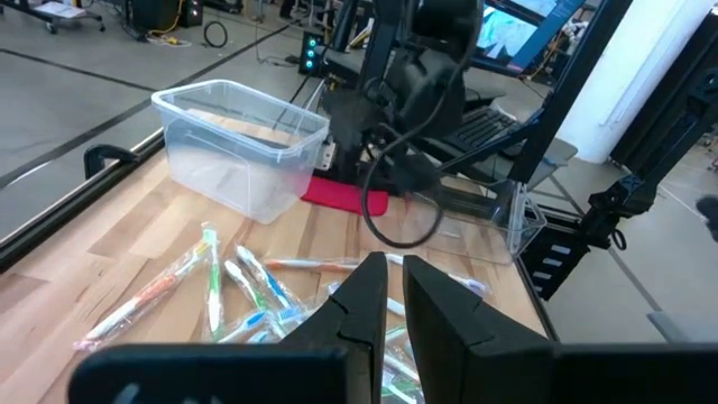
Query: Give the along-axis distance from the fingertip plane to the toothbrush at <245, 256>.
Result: 0.363 meters
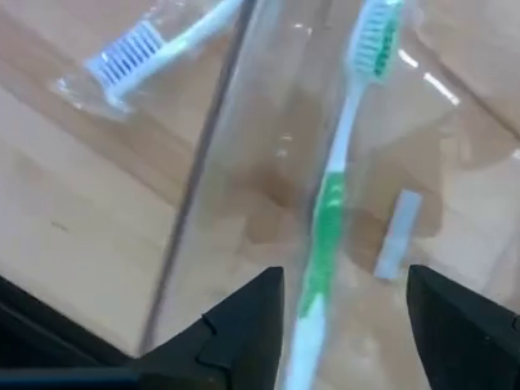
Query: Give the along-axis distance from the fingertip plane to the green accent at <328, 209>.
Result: 0.057 meters
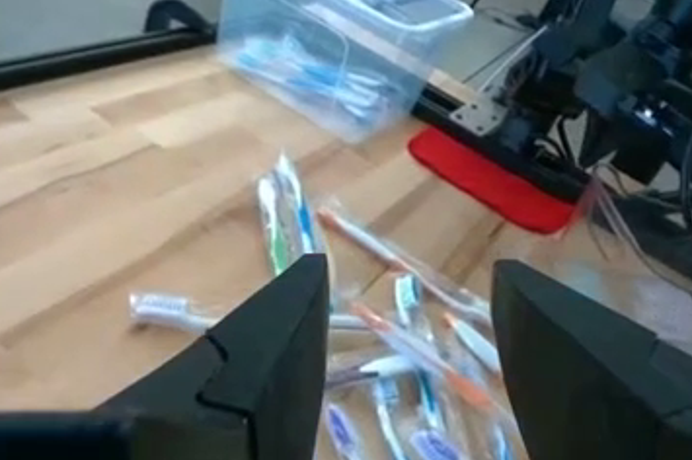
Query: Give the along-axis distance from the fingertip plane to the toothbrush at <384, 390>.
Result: 0.240 meters
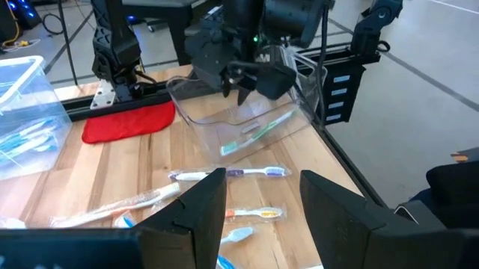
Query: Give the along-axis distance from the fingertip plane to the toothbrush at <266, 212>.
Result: 0.185 meters
